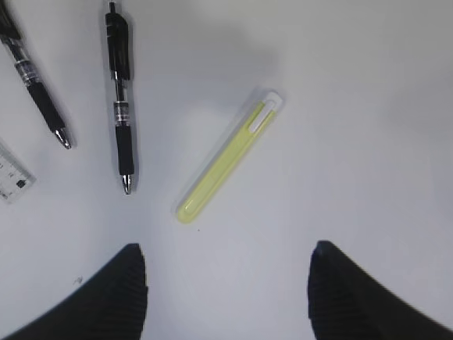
Aiming the end effector at the black pen near <1, 19> requires, in the camera image, a move up.
Laterally, the black pen near <1, 19> lies away from the gripper tips by 16.3 centimeters left.
The forward offset of the black pen near <1, 19> from the gripper's fingertips along the gripper's pointing direction is 21.5 centimeters.
